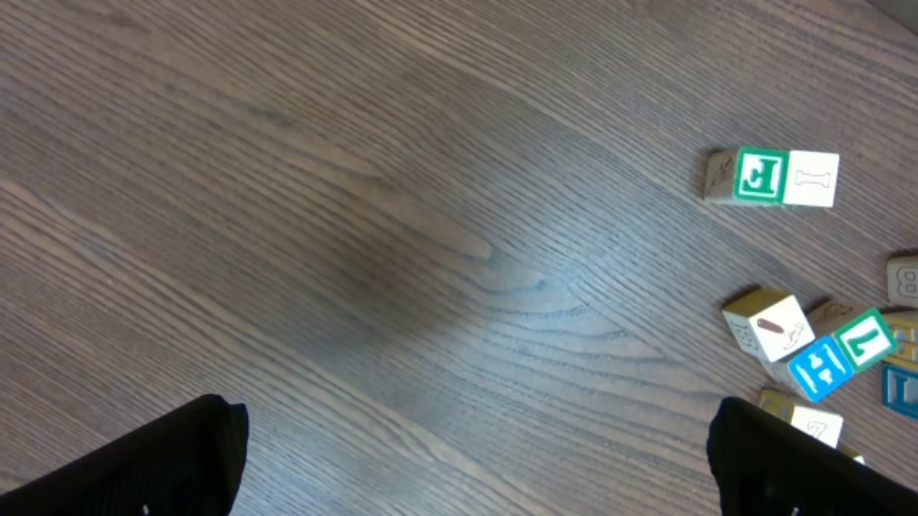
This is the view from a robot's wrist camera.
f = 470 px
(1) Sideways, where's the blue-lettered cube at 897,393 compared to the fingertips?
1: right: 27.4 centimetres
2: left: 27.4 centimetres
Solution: 1
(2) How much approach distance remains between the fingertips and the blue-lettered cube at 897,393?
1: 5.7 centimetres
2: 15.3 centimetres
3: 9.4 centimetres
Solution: 2
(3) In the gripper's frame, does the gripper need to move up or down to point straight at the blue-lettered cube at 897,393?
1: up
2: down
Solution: 2
